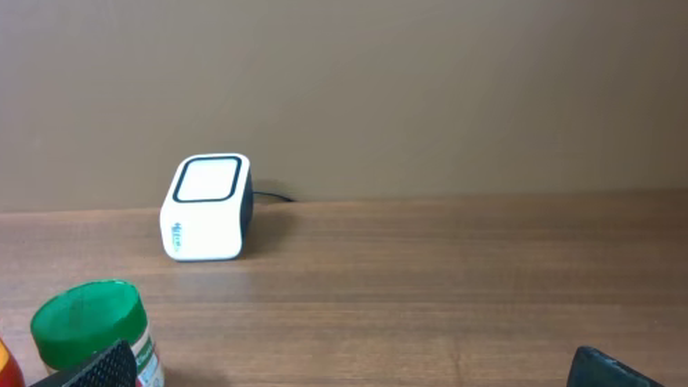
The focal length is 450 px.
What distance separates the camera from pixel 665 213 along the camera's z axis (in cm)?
55.8

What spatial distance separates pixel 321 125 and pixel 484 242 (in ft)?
0.852

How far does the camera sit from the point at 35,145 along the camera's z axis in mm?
632

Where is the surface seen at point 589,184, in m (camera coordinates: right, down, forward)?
(0.348, -0.013, 0.627)

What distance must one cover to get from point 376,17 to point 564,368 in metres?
0.427

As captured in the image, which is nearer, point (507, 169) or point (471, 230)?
point (471, 230)

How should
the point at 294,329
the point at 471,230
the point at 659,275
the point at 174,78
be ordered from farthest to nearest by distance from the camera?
the point at 174,78 > the point at 471,230 > the point at 659,275 > the point at 294,329

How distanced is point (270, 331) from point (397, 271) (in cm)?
14.8

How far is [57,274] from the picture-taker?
1.649 feet

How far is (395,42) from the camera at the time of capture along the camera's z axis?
1.833ft

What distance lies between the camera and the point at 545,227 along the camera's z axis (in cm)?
53.9

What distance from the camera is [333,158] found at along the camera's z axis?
62.5 cm

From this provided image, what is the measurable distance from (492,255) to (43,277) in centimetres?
49.8

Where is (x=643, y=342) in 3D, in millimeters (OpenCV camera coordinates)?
(244, 121, 355)

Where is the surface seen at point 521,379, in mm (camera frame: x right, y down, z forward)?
(133, 139, 327)

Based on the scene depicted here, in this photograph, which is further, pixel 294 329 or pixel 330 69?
pixel 330 69

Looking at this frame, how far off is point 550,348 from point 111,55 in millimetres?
596

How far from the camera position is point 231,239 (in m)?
0.499

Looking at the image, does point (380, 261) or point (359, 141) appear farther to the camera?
point (359, 141)

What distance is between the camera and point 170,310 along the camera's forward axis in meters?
0.428

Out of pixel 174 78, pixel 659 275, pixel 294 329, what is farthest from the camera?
pixel 174 78

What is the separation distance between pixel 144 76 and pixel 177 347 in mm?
369

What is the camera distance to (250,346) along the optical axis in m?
0.377
